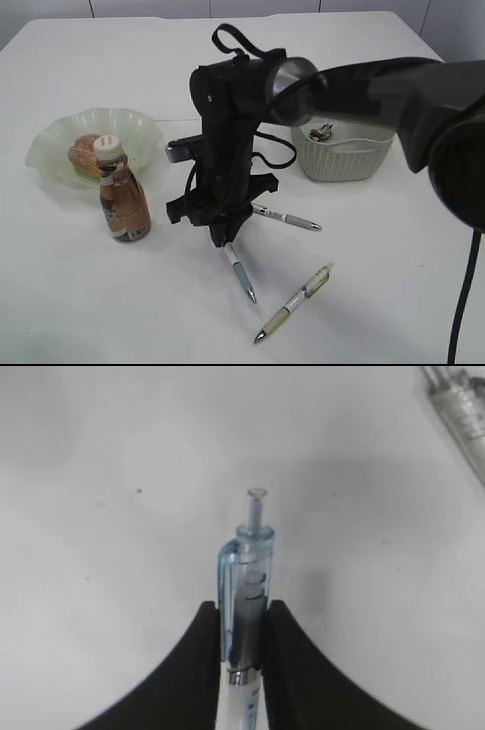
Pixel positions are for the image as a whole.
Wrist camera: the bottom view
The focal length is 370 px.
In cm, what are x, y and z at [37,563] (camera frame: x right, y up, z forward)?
(-8.2, -1.2, 14.9)

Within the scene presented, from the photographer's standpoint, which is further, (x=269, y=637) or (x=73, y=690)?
(x=73, y=690)

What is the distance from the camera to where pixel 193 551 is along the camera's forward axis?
14.1cm

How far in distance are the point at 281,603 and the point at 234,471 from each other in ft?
0.15

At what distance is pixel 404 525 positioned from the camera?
13.1 cm

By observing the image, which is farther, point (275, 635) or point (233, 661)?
point (233, 661)

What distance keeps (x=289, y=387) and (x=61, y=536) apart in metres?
0.10

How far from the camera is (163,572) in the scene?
14.6cm

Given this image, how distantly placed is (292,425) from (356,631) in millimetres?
85

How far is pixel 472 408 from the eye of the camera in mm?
106

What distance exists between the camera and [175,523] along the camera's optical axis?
137 millimetres

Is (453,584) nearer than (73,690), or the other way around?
(453,584)

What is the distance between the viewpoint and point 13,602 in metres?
0.16

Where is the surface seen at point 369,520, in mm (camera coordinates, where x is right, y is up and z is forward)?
(44, 4, 131)

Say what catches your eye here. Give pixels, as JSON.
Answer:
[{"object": "clear blue clip", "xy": [246, 566]}]

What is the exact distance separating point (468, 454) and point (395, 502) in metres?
0.03

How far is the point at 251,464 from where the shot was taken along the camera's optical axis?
0.415ft

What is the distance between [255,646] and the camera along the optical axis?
11.4 centimetres
